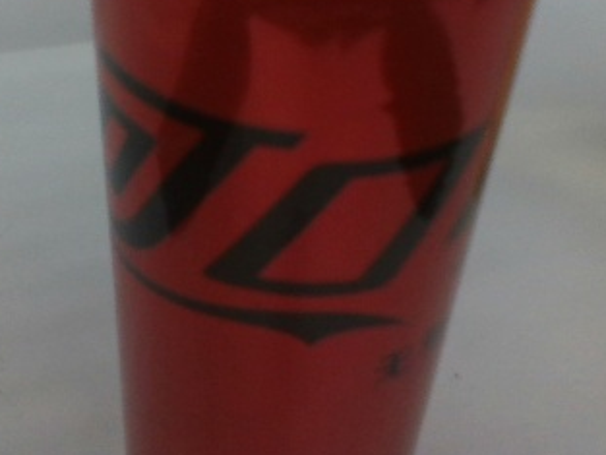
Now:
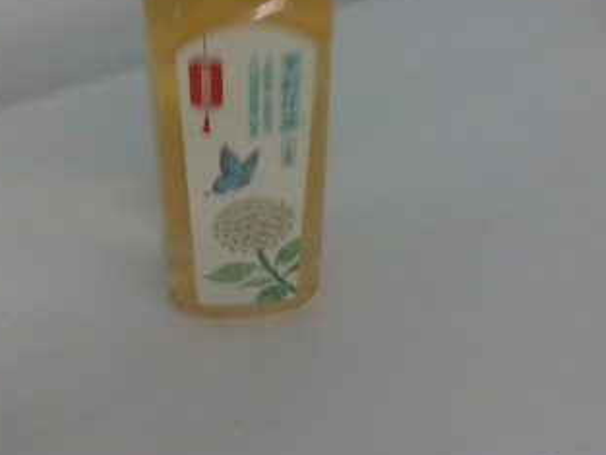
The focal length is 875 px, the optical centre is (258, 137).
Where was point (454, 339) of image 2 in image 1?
out of view
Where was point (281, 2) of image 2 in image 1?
out of view
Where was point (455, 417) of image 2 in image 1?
out of view
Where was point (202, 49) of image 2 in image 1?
out of view
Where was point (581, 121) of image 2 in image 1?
out of view
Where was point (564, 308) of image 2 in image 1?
out of view
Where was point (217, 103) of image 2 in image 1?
out of view
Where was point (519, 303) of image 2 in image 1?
out of view
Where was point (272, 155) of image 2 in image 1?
out of view
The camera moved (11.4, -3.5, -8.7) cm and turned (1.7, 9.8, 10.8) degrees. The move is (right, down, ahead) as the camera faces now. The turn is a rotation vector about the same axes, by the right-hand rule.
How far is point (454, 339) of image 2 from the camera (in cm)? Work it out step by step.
Match in image 1: out of view, so can't triangulate
Estimated depth ≈ 33.2 cm
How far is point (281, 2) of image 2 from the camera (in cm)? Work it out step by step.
Match in image 1: out of view, so can't triangulate
Estimated depth ≈ 26.4 cm
